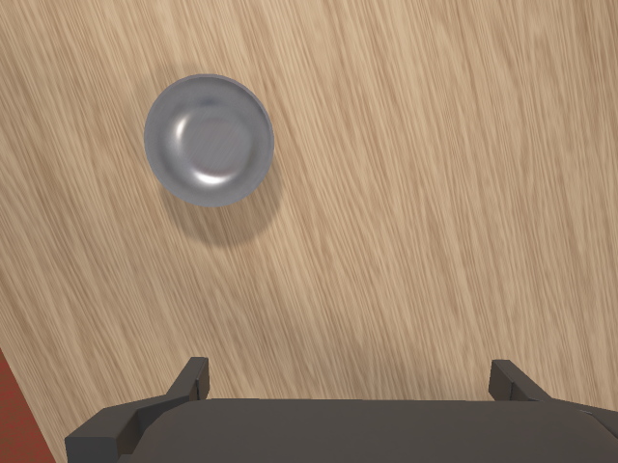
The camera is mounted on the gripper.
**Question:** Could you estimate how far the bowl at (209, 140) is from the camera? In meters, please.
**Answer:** ~0.387 m

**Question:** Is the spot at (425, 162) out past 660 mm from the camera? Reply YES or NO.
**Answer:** NO

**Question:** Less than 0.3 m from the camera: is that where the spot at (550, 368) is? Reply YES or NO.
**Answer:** NO

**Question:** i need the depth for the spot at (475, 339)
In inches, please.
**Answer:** ~17.4 in

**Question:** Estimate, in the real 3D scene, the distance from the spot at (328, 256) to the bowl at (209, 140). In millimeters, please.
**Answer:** ~175 mm

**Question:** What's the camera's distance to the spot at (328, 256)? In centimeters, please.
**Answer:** ~41.8 cm

